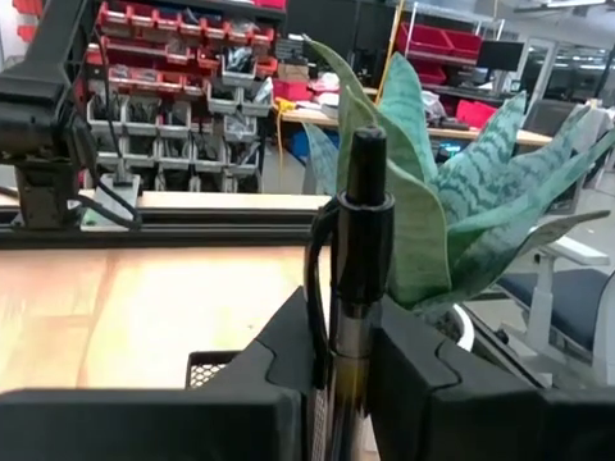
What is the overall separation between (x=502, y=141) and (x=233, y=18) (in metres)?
1.882

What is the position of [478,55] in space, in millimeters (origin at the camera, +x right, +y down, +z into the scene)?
(1775, -1818, 4333)

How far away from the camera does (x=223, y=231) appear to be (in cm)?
46.3

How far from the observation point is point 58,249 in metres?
0.411

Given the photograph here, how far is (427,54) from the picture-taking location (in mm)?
4402

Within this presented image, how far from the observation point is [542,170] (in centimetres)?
22.8

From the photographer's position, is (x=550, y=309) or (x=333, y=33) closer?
(x=550, y=309)

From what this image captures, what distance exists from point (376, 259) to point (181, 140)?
2.015 metres

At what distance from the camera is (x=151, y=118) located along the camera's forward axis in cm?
188.0

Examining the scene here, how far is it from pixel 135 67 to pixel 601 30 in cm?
518.5

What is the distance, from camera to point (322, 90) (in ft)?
7.937

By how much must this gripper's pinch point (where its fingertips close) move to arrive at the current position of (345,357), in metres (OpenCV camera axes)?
(0.001, 0.006, -0.027)

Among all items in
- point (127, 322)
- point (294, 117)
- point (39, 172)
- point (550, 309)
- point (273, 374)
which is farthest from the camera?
point (294, 117)

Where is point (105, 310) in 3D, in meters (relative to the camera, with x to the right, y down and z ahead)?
(-0.168, 0.067, 0.335)

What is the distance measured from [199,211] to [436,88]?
4.355m

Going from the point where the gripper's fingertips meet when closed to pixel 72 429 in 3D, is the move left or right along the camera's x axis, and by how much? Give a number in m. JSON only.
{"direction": "left", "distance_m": 0.027}

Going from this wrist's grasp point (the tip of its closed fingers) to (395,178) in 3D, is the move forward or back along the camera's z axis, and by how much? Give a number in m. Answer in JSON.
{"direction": "forward", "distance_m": 0.053}

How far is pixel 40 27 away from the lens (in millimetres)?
400

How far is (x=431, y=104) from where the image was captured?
2.393 m

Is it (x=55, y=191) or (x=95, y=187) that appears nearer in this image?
(x=55, y=191)

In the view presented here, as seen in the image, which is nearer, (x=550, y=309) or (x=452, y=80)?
(x=550, y=309)

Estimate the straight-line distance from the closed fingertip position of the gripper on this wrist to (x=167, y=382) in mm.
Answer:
212

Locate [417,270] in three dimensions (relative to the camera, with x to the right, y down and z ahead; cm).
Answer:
(5.5, 2.0, 20.8)

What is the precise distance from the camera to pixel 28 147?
1.215 ft

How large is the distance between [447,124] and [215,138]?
1.298 meters

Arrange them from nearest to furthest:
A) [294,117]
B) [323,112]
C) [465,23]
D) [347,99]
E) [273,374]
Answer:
[273,374], [347,99], [294,117], [323,112], [465,23]

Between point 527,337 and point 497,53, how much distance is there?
372.6cm
